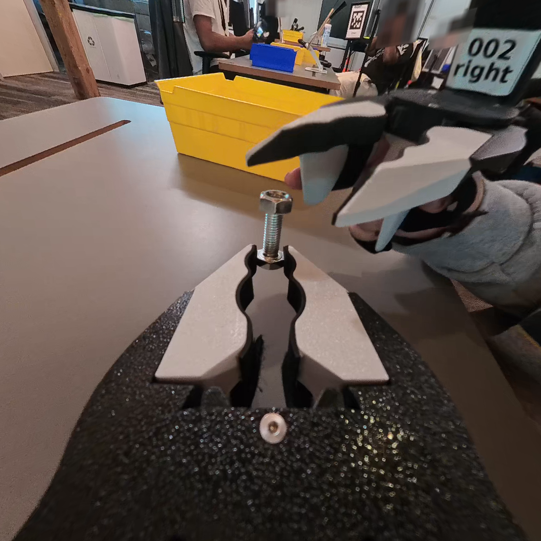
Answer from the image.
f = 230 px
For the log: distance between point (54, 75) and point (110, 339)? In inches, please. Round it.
212
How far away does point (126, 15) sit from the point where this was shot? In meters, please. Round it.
3.12
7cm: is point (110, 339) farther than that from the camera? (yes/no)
Yes
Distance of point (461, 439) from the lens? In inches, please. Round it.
2
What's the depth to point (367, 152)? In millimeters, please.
159
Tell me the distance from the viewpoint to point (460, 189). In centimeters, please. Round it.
13
